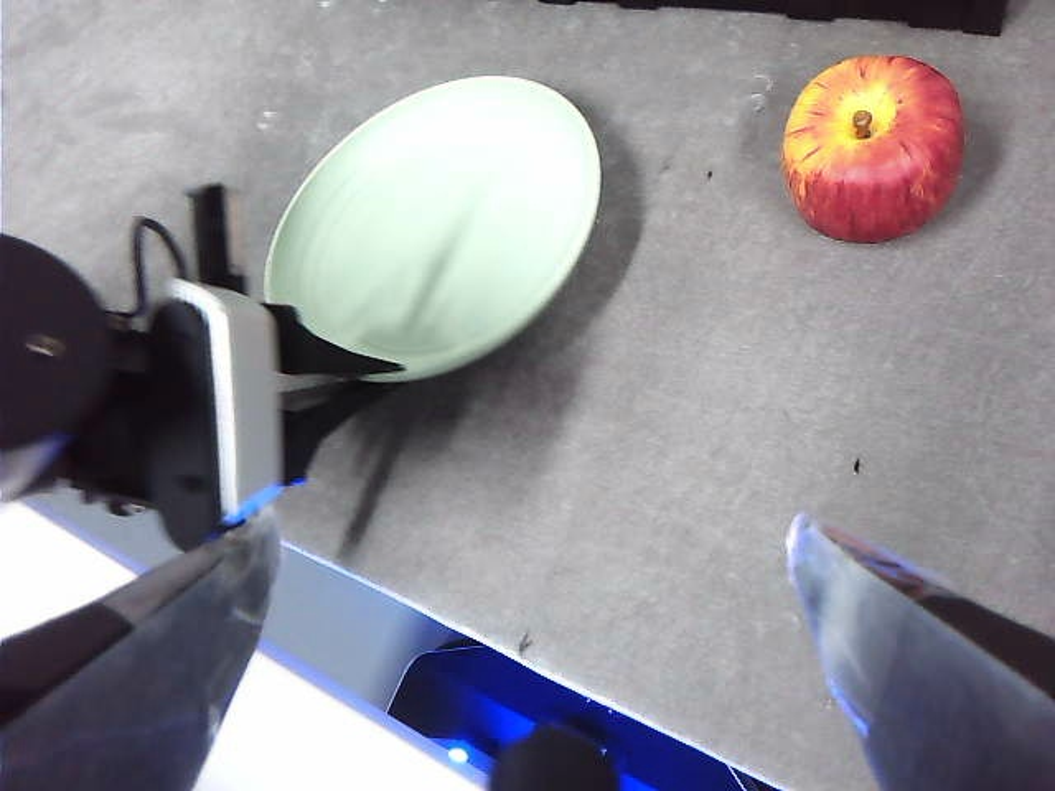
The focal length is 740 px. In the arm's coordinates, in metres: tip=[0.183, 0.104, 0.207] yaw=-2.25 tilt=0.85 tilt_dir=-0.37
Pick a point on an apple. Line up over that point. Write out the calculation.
Apple: at (872, 147)
Spot straight below the gripper: (690, 648)
Gap right in the picture ≈ 0.093 m
Gap up in the picture ≈ 0.175 m
Picture right, in the arm's axes = (cos(yaw), sin(yaw)) = (cos(-2.25), sin(-2.25)) = (-0.628, -0.778)
Picture up, in the arm's axes = (-sin(yaw), cos(yaw)) = (0.778, -0.628)
Move = gap right × picture right + gap up × picture up = 0.093 × (-0.628, -0.778) + 0.175 × (0.778, -0.628) = (0.078, -0.182) m
Target = tip + move = (0.183, 0.104) + (0.078, -0.182) = (0.261, -0.078) m
Distance to move = √(0.078² + (-0.182)²) = 0.198 m
Lined up to begin with (within 0.02 m)? 0.198 ≥ 0.02, so no
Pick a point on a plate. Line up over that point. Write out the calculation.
Plate: at (447, 216)
Spot straight below the gripper: (690, 648)
Gap right in the picture ≈ -0.120 m
Gap up in the picture ≈ 0.240 m
Picture right, in the arm's axes = (cos(yaw), sin(yaw)) = (cos(-2.25), sin(-2.25)) = (-0.628, -0.778)
Picture up, in the arm's axes = (-sin(yaw), cos(yaw)) = (0.778, -0.628)
Move = gap right × picture right + gap up × picture up = -0.120 × (-0.628, -0.778) + 0.240 × (0.778, -0.628) = (0.262, -0.057) m
Target = tip + move = (0.183, 0.104) + (0.262, -0.057) = (0.445, 0.047) m
Distance to move = √(0.262² + (-0.057)²) = 0.268 m
Lined up to begin with (within 0.02 m)? 0.268 ≥ 0.02, so no
